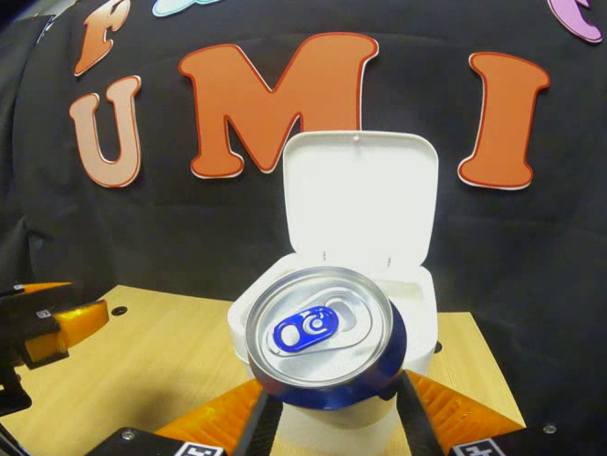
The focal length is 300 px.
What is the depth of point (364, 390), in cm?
9.7
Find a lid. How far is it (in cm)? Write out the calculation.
Location: (357, 174)
Edge pixels: (285, 200), (435, 200)
Size in pixels = 435 - 285 = 150 px
Actual size: about 17.8 cm
Depth = focal length * actual size / size in pixels = 300 * 17.8 / 150 = 35.6 cm
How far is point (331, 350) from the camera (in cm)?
9.9
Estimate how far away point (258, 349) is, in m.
0.103
